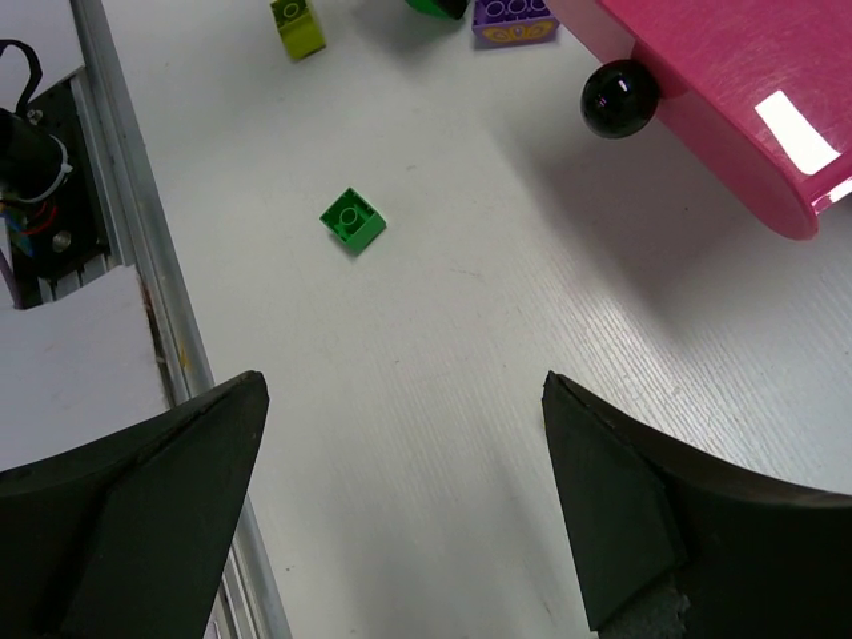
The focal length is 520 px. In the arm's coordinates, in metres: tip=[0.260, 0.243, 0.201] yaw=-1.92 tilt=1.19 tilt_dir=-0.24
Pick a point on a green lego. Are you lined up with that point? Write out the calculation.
Green lego: pixel (353, 220)
Going straight down, the gripper lands at: (493, 437)
Gap right in the image ~ -0.095 m
Gap up in the image ~ 0.154 m
Image right, in the arm's axes = (cos(yaw), sin(yaw)) = (cos(-1.92), sin(-1.92)) = (-0.342, -0.940)
Image up, in the arm's axes = (-sin(yaw), cos(yaw)) = (0.940, -0.342)
Move = gap right * image right + gap up * image up = -0.095 * (-0.342, -0.940) + 0.154 * (0.940, -0.342) = (0.177, 0.037) m
Goal = tip + move = (0.260, 0.243) + (0.177, 0.037) = (0.437, 0.280) m
Length of the move = sqrt(0.177**2 + 0.037**2) = 0.181 m
Lined up (within 0.02 m)? 0.181 >= 0.02, so no
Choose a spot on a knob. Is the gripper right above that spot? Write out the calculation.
Knob: pixel (619, 99)
Going straight down, the gripper lands at: (493, 437)
Gap right in the image ~ 0.074 m
Gap up in the image ~ 0.122 m
Image right, in the arm's axes = (cos(yaw), sin(yaw)) = (cos(-1.92), sin(-1.92)) = (-0.342, -0.940)
Image up, in the arm's axes = (-sin(yaw), cos(yaw)) = (0.940, -0.342)
Move = gap right * image right + gap up * image up = 0.074 * (-0.342, -0.940) + 0.122 * (0.940, -0.342) = (0.089, -0.111) m
Goal = tip + move = (0.260, 0.243) + (0.089, -0.111) = (0.349, 0.132) m
Length of the move = sqrt(0.089**2 + (-0.111)**2) = 0.142 m
Lined up (within 0.02 m)? 0.142 >= 0.02, so no
